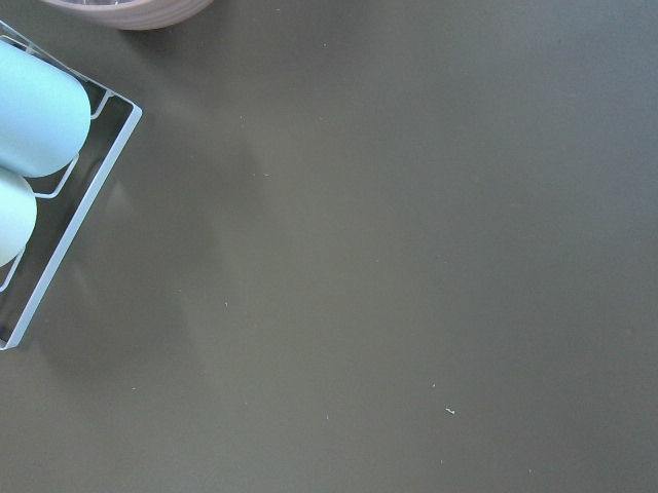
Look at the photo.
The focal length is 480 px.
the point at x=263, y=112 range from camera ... 397 millimetres
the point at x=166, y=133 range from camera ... 399 millimetres
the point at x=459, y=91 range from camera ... 393 millimetres
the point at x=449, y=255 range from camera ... 389 millimetres
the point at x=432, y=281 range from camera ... 389 millimetres
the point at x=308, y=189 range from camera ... 394 millimetres
